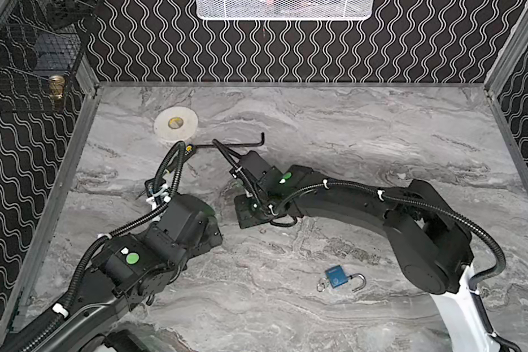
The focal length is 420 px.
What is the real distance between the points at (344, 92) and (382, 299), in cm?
57.7
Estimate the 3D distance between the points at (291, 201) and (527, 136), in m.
0.767
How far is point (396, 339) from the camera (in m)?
0.806
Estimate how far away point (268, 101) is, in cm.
119.3
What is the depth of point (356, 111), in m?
1.166
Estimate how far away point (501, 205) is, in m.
0.981
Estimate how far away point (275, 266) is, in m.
0.896
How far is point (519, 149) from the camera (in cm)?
114.2
